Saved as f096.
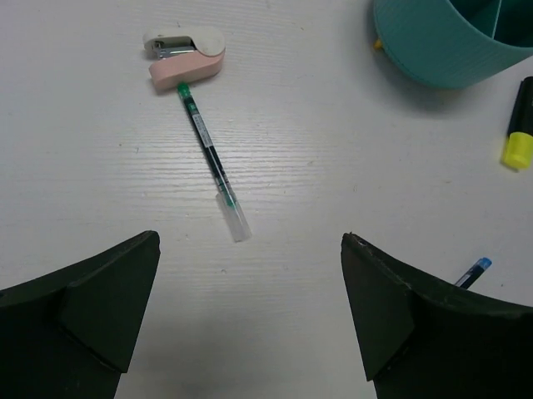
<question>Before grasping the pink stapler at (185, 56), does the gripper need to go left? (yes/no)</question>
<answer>Yes.</answer>
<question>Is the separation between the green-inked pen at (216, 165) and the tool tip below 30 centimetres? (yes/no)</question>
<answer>Yes.</answer>
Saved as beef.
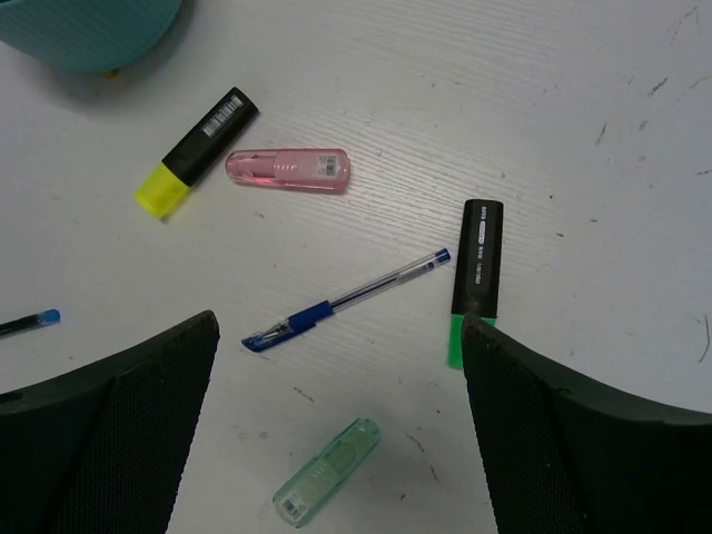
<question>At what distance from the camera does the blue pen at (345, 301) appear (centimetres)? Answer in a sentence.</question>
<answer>The depth is 29.0 centimetres.</answer>
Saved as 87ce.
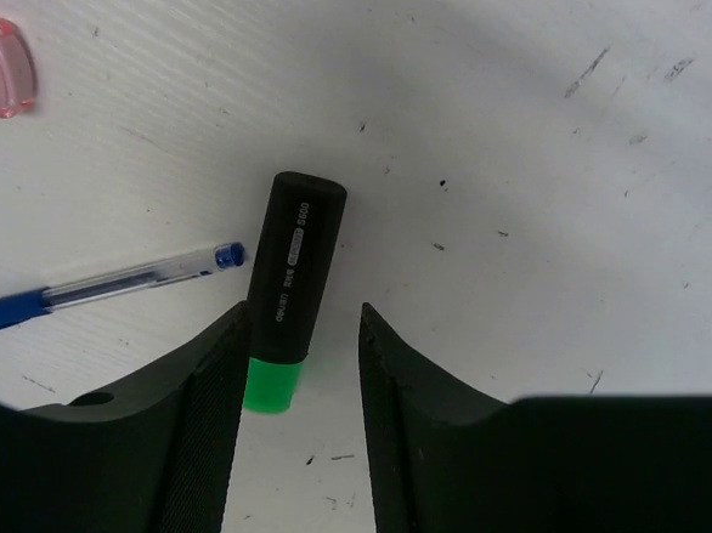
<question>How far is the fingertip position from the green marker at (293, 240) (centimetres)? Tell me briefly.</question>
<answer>Roughly 2.5 centimetres.</answer>
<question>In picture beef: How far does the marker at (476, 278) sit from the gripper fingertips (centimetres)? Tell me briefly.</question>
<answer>Something like 14.1 centimetres.</answer>
